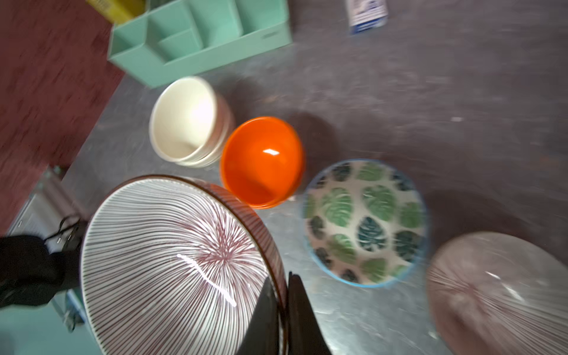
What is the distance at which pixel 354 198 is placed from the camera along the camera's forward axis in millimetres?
253

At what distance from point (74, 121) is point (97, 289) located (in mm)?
601

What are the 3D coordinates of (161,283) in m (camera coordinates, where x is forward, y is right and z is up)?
(0.130, -0.077, -0.067)

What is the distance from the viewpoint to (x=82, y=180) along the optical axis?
17.70 inches

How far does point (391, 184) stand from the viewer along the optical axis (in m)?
0.220

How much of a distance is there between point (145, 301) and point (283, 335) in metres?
0.101

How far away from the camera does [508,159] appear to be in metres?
0.237

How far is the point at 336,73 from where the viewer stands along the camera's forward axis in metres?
0.325

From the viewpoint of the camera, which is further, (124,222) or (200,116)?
(200,116)

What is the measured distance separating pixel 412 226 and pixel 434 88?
194mm

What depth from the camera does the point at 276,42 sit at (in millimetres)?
363

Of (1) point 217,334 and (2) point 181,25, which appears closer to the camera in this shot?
(1) point 217,334

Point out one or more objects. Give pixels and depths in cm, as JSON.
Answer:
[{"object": "orange bowls", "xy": [261, 160], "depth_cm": 29.6}, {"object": "leaf-patterned bowl", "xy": [365, 222], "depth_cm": 24.6}, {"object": "purple-lined bowl", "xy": [172, 264], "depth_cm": 13.3}]

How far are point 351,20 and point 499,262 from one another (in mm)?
363

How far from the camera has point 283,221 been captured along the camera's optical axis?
0.972 feet

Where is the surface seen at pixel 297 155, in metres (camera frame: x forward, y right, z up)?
(0.244, 0.021, 0.022)

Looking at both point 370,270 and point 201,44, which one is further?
point 201,44

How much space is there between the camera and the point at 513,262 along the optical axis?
21.5cm
